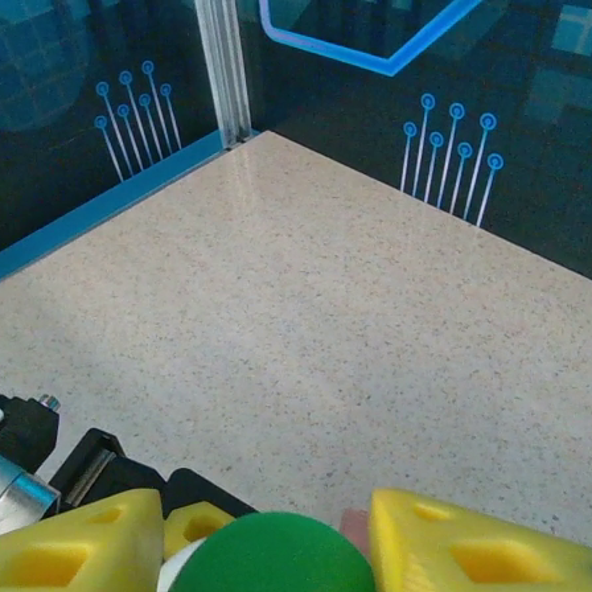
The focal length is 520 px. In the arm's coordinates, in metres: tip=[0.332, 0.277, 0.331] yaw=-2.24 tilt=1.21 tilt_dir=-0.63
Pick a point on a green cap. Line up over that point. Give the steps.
Green cap: at (262, 575)
Spot straight below the gripper: (264, 514)
Offset right in the image ≈ 0.000 m
Offset up in the image ≈ -0.013 m
Image right, in the arm's axes = (cos(yaw), sin(yaw)) = (cos(-2.24), sin(-2.24)) = (-0.620, -0.784)
Image up, in the arm's axes = (-sin(yaw), cos(yaw)) = (0.784, -0.620)
Move = offset right * image right + offset up * image up = 0.000 * (-0.620, -0.784) + (-0.013) * (0.784, -0.620) = (-0.010, 0.008) m
Target = tip + move = (0.332, 0.277) + (-0.010, 0.008) = (0.322, 0.285) m
Distance to move = sqrt((-0.010)^2 + 0.008^2) = 0.013 m
Already lined up (within 0.02 m)? 0.013 < 0.02, so yes
